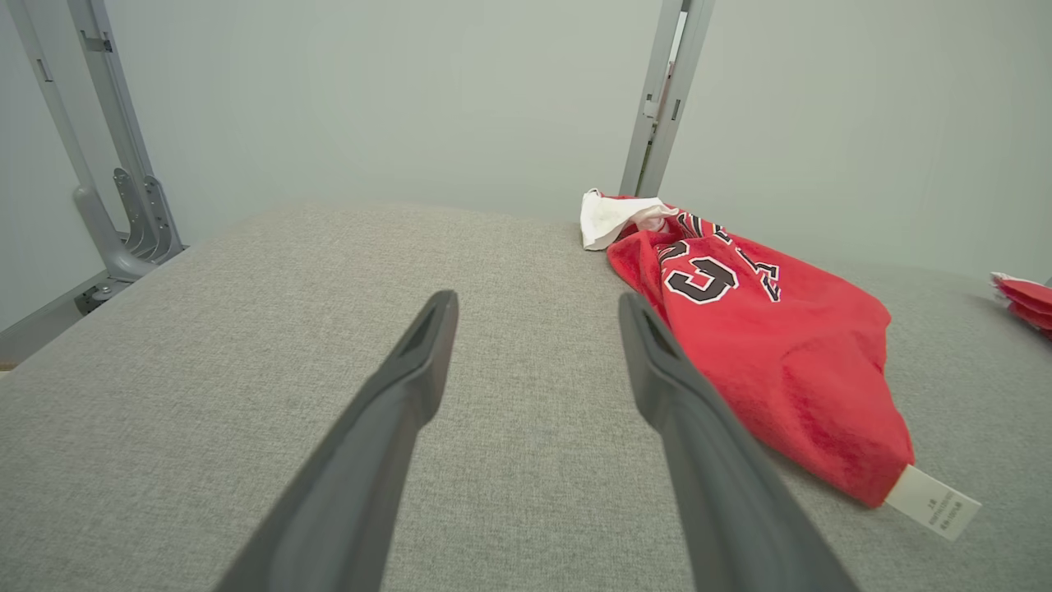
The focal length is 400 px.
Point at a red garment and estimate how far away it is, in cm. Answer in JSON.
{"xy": [776, 326], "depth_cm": 26.3}
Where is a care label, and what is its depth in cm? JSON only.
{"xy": [922, 498], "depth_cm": 19.2}
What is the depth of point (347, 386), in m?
0.248
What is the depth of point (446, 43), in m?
0.682
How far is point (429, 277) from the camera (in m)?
0.353
